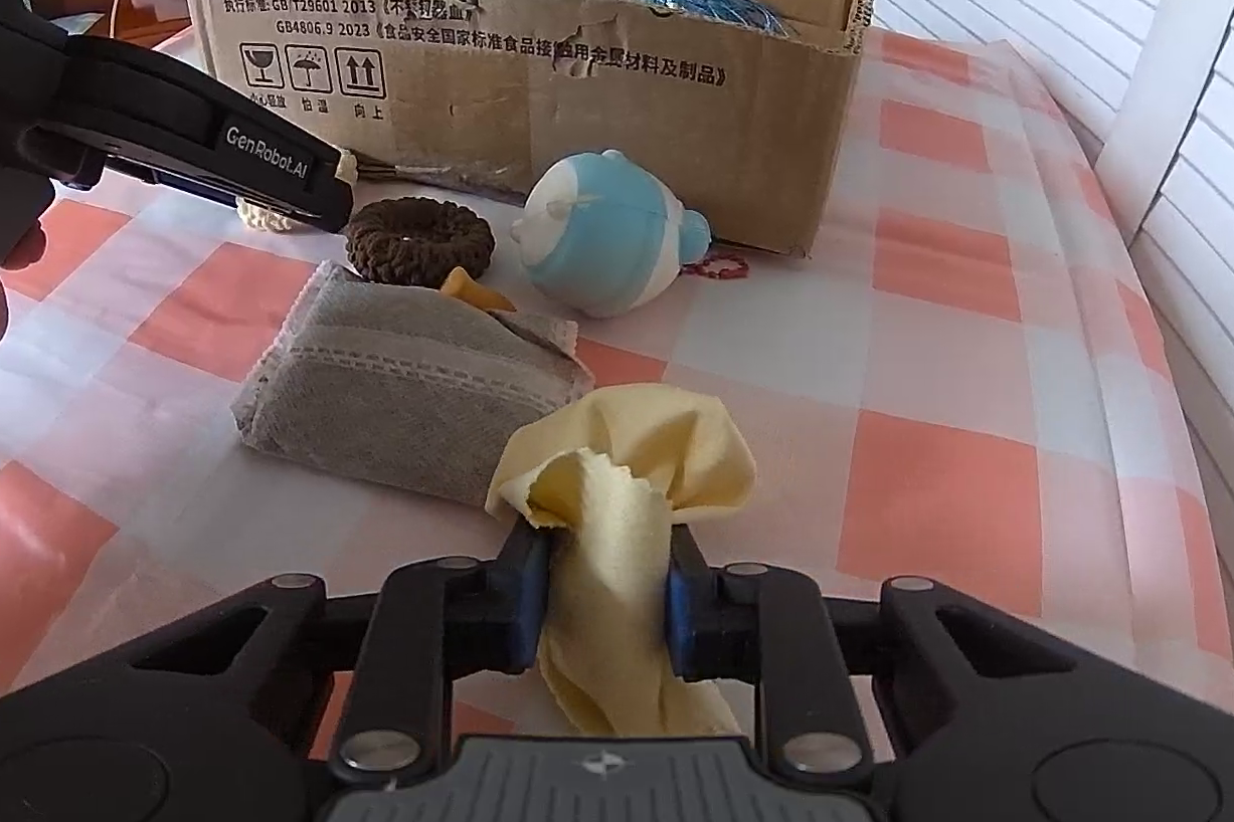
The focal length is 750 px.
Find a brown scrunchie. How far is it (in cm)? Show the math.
Location: (420, 240)
Endpoints: (346, 235), (494, 248)
Span in the image = sqrt((494 - 346)^2 + (248 - 235)^2) = 149 px
Physical span ≈ 4.5 cm
Distance from the camera = focal length * physical span / span in the image = 750 * 4.5 / 149 = 22.7 cm
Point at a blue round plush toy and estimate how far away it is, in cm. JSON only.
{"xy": [604, 245], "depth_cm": 19.4}
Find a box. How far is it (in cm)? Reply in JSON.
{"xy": [529, 74], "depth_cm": 22.0}
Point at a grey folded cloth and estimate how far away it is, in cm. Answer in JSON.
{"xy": [418, 391], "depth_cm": 17.6}
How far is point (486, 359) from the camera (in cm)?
18.3
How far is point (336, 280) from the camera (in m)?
0.202
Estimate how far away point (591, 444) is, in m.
0.145
